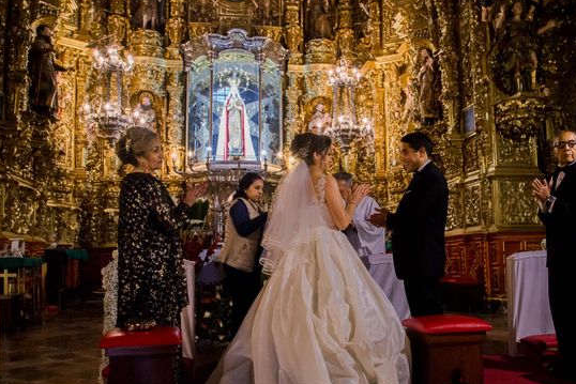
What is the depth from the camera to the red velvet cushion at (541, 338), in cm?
461.7
